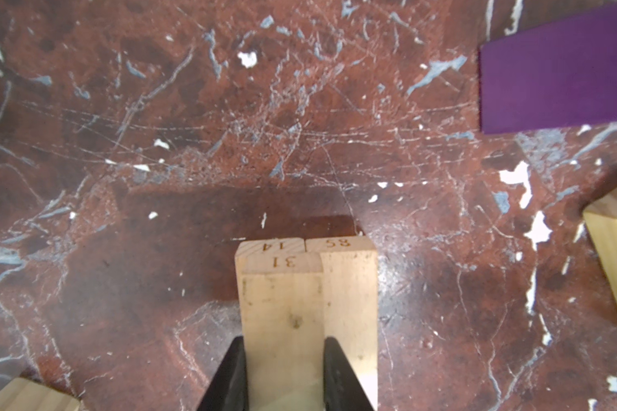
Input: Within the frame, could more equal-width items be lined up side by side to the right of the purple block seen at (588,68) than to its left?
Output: no
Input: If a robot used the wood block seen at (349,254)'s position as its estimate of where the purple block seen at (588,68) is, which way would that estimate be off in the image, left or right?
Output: left
